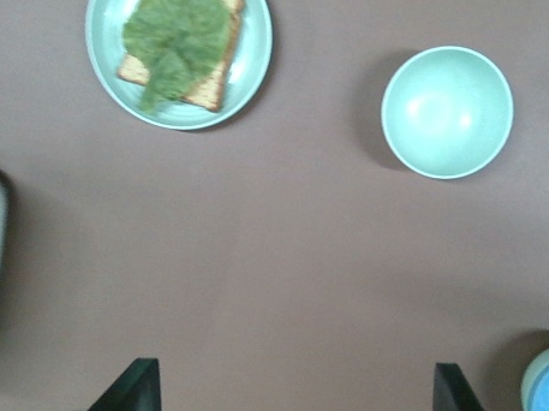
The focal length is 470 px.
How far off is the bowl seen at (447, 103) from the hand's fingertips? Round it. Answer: 43 cm
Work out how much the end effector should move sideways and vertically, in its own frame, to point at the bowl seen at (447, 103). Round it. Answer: 15 cm right / 15 cm up
